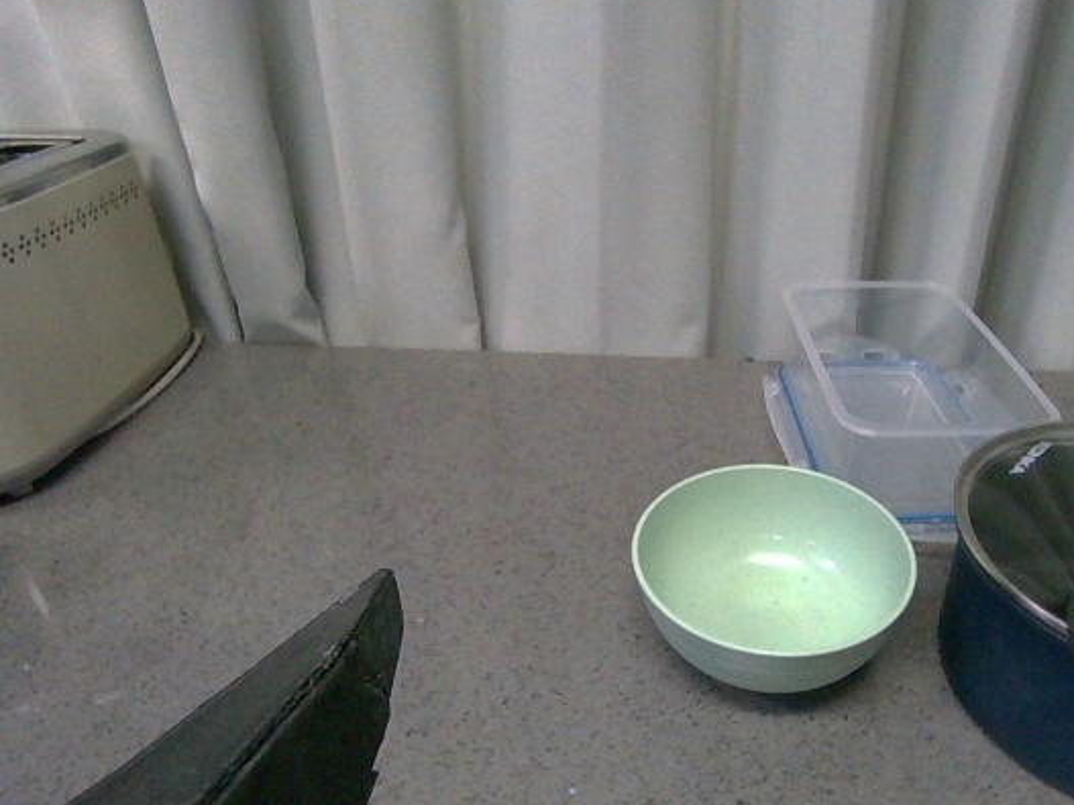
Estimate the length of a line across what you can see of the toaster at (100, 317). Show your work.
Physical size ≈ 21.7 cm
Edge pixels: (100, 133), (100, 431)
Size in pixels = 431 − 133 = 298 px
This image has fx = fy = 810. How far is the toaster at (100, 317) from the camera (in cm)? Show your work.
Distance from the camera = focal length × physical size ÷ size in pixels = 810 × 21.7 ÷ 298 = 59.0 cm
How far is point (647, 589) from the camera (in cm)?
37.3
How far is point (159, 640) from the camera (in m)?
0.424
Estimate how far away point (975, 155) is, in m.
0.605
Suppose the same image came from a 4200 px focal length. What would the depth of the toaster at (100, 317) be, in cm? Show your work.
Distance from the camera = focal length × physical size ÷ size in pixels = 4200 × 21.7 ÷ 298 = 305.8 cm
